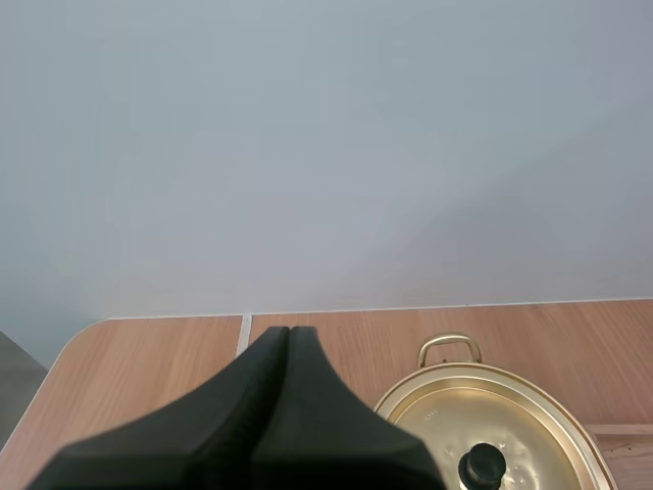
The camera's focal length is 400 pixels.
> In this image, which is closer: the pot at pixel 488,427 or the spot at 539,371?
pot at pixel 488,427
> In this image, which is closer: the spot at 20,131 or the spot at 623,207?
spot at 20,131
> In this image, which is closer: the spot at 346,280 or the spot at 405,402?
spot at 405,402
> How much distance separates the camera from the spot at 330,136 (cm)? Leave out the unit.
32.0
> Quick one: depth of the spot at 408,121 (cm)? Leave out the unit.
31.1
